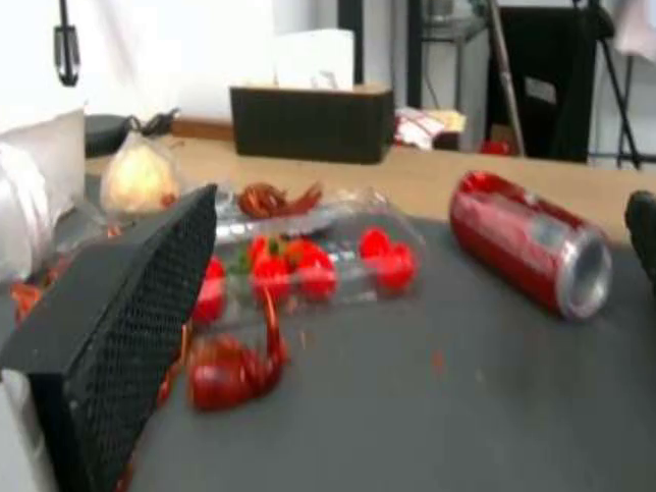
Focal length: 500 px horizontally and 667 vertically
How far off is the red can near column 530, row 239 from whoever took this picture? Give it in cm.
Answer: I'd estimate 38.2 centimeters.
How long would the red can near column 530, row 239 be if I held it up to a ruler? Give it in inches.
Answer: About 5.8 inches, I think.
